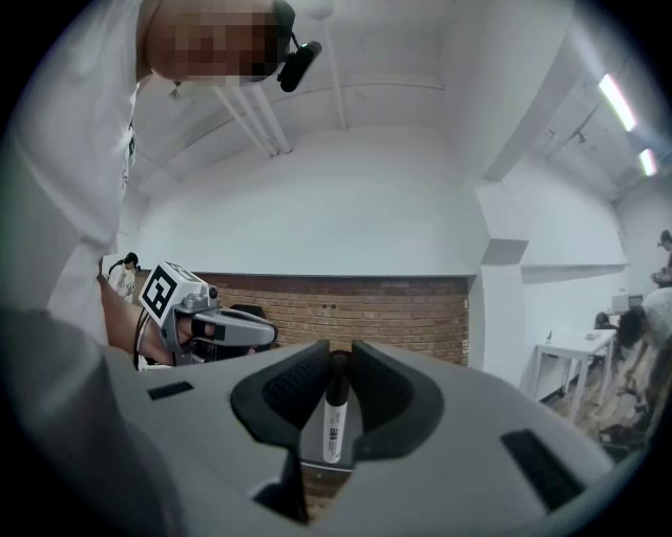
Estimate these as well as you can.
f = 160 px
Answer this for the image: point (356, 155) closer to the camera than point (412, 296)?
No

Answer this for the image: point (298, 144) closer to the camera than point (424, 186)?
No

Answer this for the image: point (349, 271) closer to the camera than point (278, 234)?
Yes

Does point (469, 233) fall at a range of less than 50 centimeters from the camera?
No

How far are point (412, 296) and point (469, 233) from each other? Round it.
Just about 65 centimeters.

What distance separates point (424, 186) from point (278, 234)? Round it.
About 129 centimeters.

